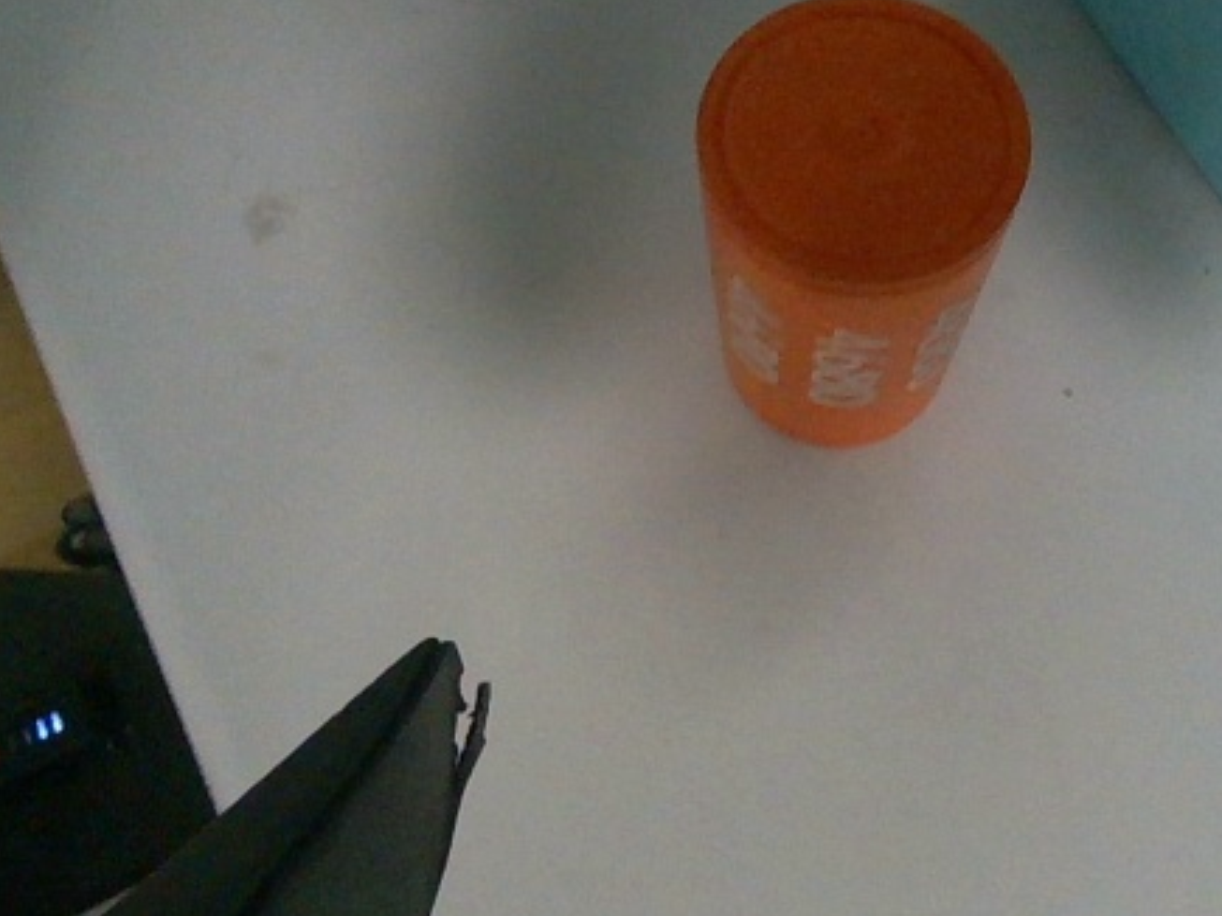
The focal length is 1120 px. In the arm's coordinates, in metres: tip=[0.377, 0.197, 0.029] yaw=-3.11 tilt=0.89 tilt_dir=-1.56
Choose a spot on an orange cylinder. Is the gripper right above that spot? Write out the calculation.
Orange cylinder: pixel (863, 125)
Spot straight below the gripper: (799, 739)
Gap right in the picture ≈ 0.003 m
Gap up in the picture ≈ 0.073 m
Picture right, in the arm's axes = (cos(yaw), sin(yaw)) = (cos(-3.11), sin(-3.11)) = (-1.000, -0.032)
Picture up, in the arm's axes = (-sin(yaw), cos(yaw)) = (0.032, -1.000)
Move = gap right × picture right + gap up × picture up = 0.003 × (-1.000, -0.032) + 0.073 × (0.032, -1.000) = (-0.001, -0.073) m
New position = tip + move = (0.377, 0.197) + (-0.001, -0.073) = (0.376, 0.124) m
Length of the move = √((-0.001)² + (-0.073)²) = 0.073 m
Lined up (within 0.02 m)? 0.073 ≥ 0.02, so no
